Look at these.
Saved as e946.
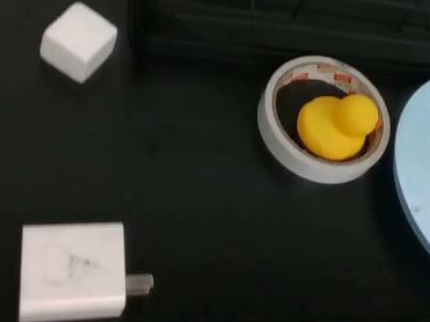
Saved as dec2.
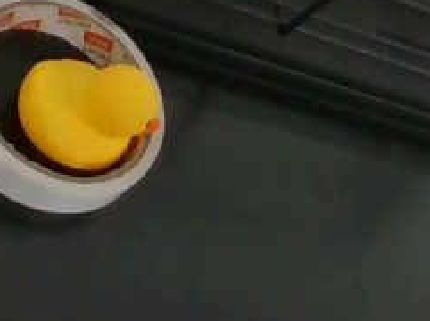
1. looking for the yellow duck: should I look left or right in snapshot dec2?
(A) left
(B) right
A
